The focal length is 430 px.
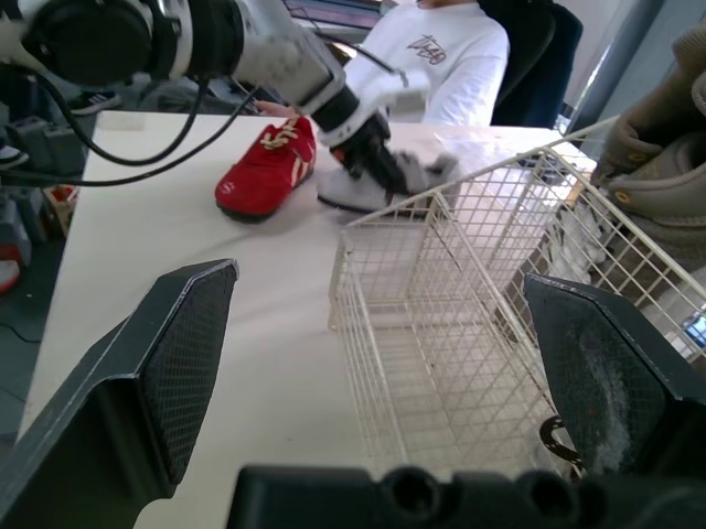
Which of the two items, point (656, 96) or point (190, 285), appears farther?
point (656, 96)

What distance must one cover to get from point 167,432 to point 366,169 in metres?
0.39

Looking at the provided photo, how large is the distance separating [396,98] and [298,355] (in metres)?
0.25

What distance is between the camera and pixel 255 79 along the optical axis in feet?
1.17

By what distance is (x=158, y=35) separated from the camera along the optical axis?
27.7 cm

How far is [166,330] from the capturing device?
65mm

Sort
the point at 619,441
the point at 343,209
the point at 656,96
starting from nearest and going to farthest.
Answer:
the point at 619,441 → the point at 656,96 → the point at 343,209

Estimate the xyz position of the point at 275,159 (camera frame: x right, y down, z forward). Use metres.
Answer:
(-0.085, -0.111, 0.471)

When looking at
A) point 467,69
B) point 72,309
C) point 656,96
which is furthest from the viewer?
point 467,69

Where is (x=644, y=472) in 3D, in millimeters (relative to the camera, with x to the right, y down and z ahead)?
(43, 31, 62)

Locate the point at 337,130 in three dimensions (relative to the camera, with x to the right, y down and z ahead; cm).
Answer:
(-1.5, -12.3, 40.7)

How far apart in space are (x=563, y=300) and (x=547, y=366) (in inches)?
0.58

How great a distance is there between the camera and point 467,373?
0.34 meters

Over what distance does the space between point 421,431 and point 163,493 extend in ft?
0.85

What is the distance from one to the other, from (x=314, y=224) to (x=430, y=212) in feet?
0.55

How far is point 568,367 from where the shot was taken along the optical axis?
8.0 cm

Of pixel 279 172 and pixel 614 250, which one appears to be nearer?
pixel 614 250

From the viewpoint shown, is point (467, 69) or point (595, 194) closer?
point (595, 194)

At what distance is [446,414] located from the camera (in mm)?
311

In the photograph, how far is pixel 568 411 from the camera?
0.08 m

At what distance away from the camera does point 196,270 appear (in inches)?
3.29

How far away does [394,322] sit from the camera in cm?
37.5

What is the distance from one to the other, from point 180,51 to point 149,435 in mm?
299
